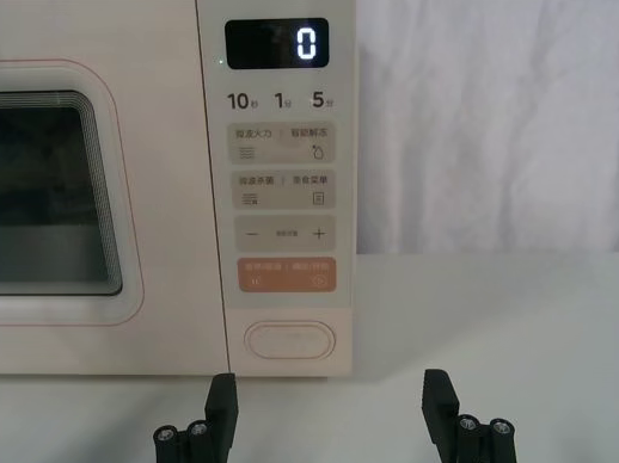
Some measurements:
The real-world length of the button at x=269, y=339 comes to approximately 56 mm.
